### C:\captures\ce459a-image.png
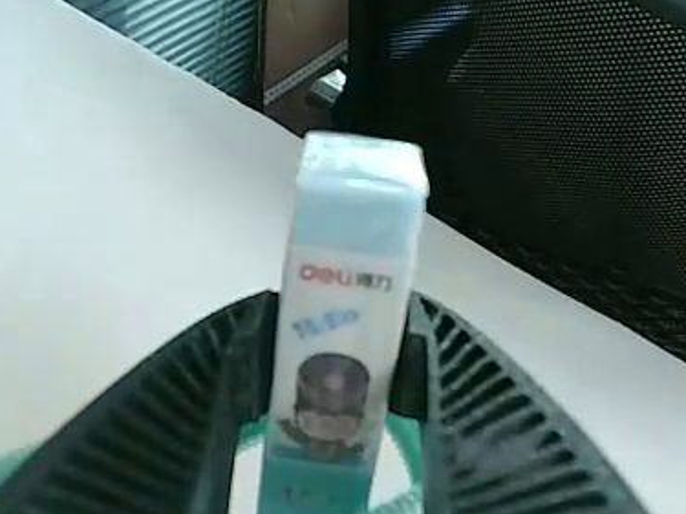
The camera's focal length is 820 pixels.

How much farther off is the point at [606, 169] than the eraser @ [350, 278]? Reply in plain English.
Just about 39.3cm.
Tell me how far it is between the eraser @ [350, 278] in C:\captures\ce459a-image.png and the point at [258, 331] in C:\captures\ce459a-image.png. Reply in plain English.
Looks like 1.6cm.
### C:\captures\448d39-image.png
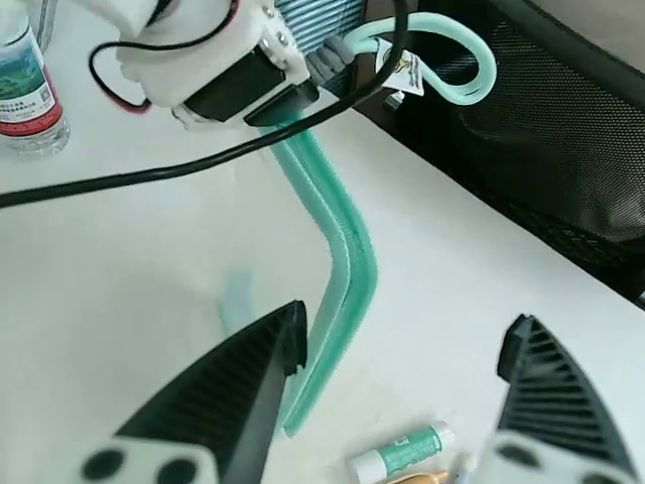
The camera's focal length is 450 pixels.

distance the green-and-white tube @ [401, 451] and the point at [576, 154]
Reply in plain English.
Just about 45.2cm.
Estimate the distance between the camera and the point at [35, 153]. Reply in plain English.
The point at [35, 153] sits about 42.2cm away.
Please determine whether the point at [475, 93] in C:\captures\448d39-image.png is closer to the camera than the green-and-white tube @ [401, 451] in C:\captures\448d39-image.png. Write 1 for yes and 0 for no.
1
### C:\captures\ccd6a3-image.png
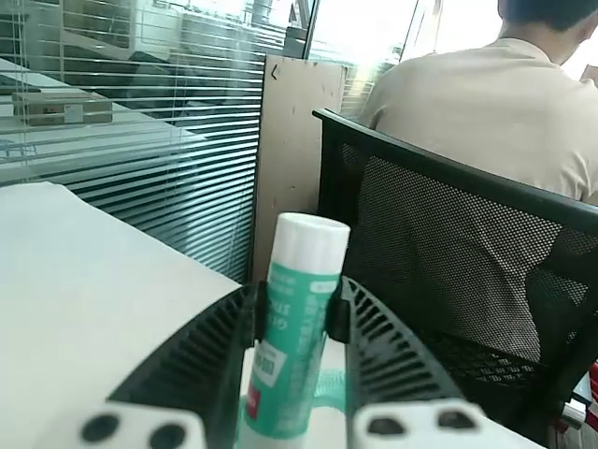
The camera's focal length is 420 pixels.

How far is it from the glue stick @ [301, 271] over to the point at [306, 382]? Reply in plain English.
Just about 3.7cm.
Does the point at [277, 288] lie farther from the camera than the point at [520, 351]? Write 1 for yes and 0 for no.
0
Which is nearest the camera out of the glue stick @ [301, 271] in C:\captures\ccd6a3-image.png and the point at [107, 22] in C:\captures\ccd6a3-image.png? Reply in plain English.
Should be the glue stick @ [301, 271] in C:\captures\ccd6a3-image.png.
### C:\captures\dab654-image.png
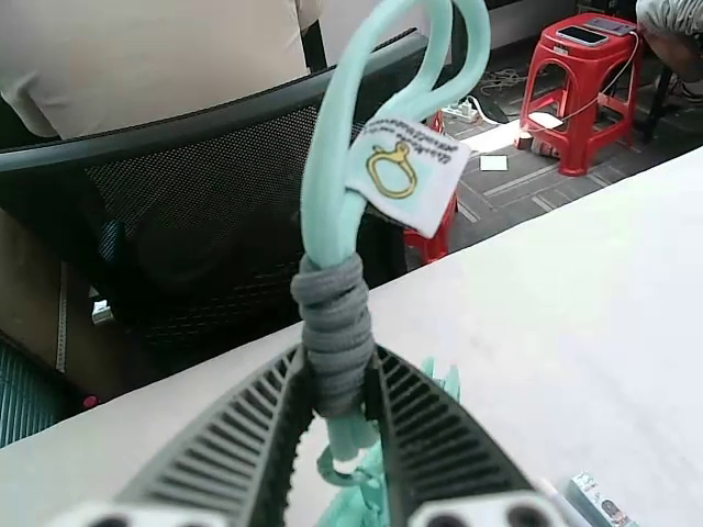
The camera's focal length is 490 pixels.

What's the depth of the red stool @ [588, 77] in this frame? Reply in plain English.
It's roughly 178.9cm from the lens.
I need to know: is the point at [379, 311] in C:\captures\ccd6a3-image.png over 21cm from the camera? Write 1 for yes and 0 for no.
0
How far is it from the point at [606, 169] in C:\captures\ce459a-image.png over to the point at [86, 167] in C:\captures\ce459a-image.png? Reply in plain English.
Around 31.1cm.
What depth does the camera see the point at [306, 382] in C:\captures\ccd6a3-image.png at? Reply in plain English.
Approximately 13.5cm.
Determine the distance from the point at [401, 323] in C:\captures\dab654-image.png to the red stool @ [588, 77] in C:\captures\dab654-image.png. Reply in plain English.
Roughly 165.9cm.
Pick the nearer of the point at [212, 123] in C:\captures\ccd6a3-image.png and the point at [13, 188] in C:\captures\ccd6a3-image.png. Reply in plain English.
It looks like the point at [13, 188] in C:\captures\ccd6a3-image.png is nearer.
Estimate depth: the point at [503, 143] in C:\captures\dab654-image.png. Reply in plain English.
223.0cm or so.
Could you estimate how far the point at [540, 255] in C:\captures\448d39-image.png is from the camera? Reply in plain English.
The point at [540, 255] in C:\captures\448d39-image.png sits about 49.0cm away.
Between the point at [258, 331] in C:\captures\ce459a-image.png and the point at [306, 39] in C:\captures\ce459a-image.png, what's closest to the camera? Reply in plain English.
It's the point at [258, 331] in C:\captures\ce459a-image.png.
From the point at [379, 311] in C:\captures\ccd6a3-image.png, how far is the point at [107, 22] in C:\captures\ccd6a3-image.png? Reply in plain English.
About 85.5cm.
